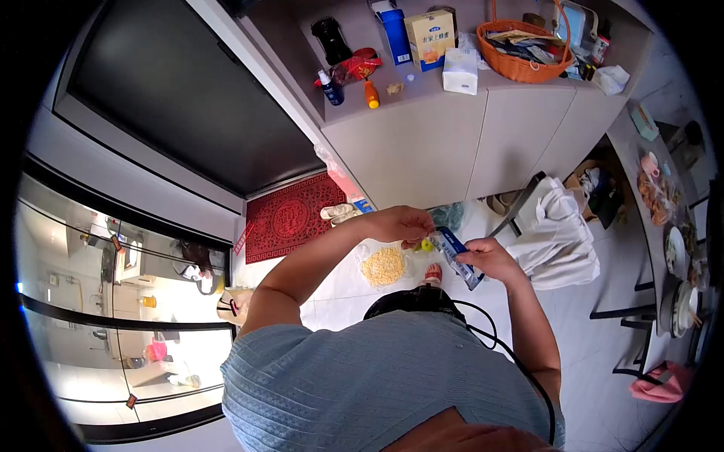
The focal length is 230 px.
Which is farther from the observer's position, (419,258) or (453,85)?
(419,258)

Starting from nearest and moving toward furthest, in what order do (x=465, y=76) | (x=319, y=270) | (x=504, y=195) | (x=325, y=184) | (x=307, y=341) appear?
1. (x=307, y=341)
2. (x=319, y=270)
3. (x=465, y=76)
4. (x=504, y=195)
5. (x=325, y=184)

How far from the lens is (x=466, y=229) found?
1.392 m

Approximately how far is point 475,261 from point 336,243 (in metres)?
0.240

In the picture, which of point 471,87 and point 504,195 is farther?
point 504,195

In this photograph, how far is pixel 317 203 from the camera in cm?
170.6

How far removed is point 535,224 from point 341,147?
0.663 metres

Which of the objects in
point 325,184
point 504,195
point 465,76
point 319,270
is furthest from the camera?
point 325,184

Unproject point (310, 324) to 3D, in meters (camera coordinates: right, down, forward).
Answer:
(-0.413, 0.622, 1.469)

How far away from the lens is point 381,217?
14.64 inches

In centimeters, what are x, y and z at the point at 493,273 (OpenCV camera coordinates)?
(21.4, 7.1, 36.5)

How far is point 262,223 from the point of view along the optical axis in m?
1.784

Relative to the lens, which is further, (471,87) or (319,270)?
(471,87)

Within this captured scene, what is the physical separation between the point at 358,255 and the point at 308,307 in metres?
0.497

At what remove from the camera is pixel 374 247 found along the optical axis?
1.538 metres

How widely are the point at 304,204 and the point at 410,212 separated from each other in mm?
1489

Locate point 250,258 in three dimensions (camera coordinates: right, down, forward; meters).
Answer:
(-1.006, 0.210, 1.762)

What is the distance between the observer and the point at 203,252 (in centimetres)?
159.3

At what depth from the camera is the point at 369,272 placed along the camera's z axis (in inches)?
57.75

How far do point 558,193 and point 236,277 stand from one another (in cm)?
216.2

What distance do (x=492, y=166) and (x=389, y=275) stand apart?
34.13 inches

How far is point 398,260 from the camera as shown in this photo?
1.435 meters

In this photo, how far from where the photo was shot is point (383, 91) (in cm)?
57.6
